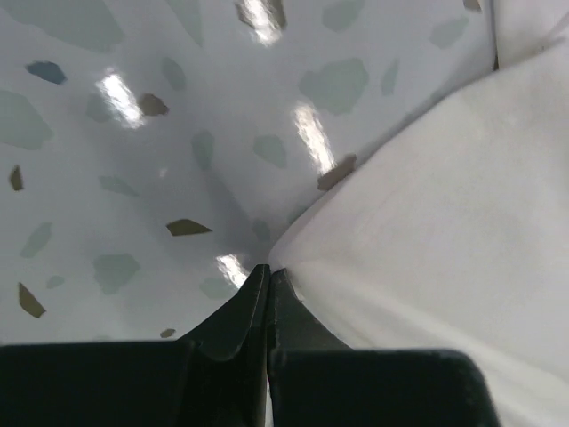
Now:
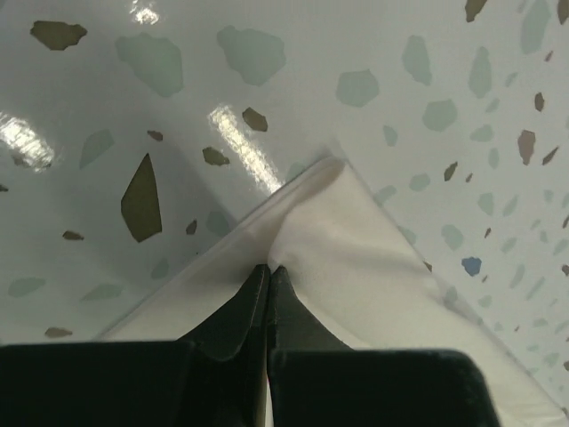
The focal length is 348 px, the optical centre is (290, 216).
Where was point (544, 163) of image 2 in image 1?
out of view
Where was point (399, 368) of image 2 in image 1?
on the gripper
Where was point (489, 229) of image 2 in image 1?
out of view
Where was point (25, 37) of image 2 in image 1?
out of view
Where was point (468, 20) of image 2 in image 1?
out of view
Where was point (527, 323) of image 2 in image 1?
out of view
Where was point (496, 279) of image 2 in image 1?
out of view
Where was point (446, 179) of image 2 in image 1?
out of view
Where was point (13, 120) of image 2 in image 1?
out of view
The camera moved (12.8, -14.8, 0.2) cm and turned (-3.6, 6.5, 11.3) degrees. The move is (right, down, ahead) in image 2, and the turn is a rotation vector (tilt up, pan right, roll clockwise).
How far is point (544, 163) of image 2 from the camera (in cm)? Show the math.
Same point in image 1: out of view, so can't triangulate
Estimated depth ≈ 19.2 cm
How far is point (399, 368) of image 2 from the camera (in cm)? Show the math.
Same point in image 1: it moves with the camera, so can't triangulate
Estimated depth ≈ 3.2 cm
